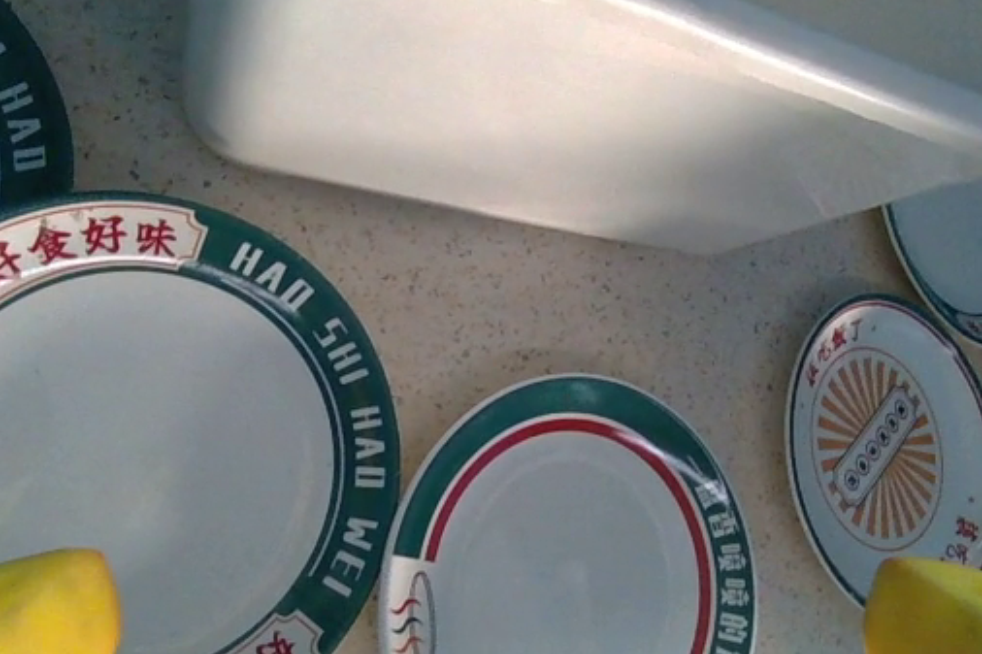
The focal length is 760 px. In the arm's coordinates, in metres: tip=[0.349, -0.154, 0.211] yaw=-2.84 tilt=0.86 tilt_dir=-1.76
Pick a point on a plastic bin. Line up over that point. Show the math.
Plastic bin: pixel (699, 53)
Spot straight below the gripper: (217, 545)
Error right in the image ~ 0.071 m
Error up in the image ~ 0.117 m
Image right, in the arm's axes = (cos(yaw), sin(yaw)) = (cos(-2.84), sin(-2.84)) = (-0.955, -0.297)
Image up, in the arm's axes = (-sin(yaw), cos(yaw)) = (0.297, -0.955)
Move = error right * image right + error up * image up = 0.071 * (-0.955, -0.297) + 0.117 * (0.297, -0.955) = (-0.033, -0.133) m
Target = tip + move = (0.349, -0.154) + (-0.033, -0.133) = (0.316, -0.287) m
Distance to move = sqrt((-0.033)**2 + (-0.133)**2) = 0.137 m
Lined up before the move (within 0.02 m)? 0.137 >= 0.02, so no
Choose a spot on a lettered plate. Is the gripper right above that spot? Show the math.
Lettered plate: pixel (893, 445)
Spot straight below the gripper: (217, 545)
Error right in the image ~ 0.360 m
Error up in the image ~ 0.052 m
Image right, in the arm's axes = (cos(yaw), sin(yaw)) = (cos(-2.84), sin(-2.84)) = (-0.955, -0.297)
Image up, in the arm's axes = (-sin(yaw), cos(yaw)) = (0.297, -0.955)
Move = error right * image right + error up * image up = 0.360 * (-0.955, -0.297) + 0.052 * (0.297, -0.955) = (-0.328, -0.157) m
Target = tip + move = (0.349, -0.154) + (-0.328, -0.157) = (0.021, -0.311) m
Distance to move = sqrt((-0.328)**2 + (-0.157)**2) = 0.364 m
Lined up (within 0.02 m)? 0.364 >= 0.02, so no
